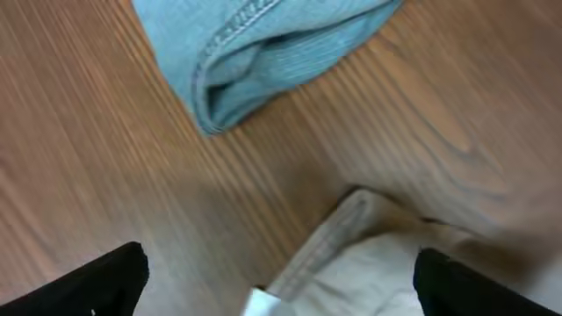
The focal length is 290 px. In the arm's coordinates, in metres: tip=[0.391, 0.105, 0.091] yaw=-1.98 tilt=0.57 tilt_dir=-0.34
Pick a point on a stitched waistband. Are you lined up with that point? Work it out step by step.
Stitched waistband: pixel (320, 241)
Going straight down, the gripper lands at: (286, 224)
Offset right in the image ~ 0.023 m
Offset up in the image ~ -0.011 m
Image right, in the arm's axes = (cos(yaw), sin(yaw)) = (cos(-1.98), sin(-1.98)) = (-0.398, -0.917)
Image up, in the arm's axes = (-sin(yaw), cos(yaw)) = (0.917, -0.398)
Move = offset right * image right + offset up * image up = 0.023 * (-0.398, -0.917) + (-0.011) * (0.917, -0.398) = (-0.019, -0.017) m
Target = tip + move = (0.391, 0.105) + (-0.019, -0.017) = (0.372, 0.088) m
Distance to move = sqrt((-0.019)**2 + (-0.017)**2) = 0.025 m
Lined up (within 0.02 m)? 0.025 >= 0.02, so no
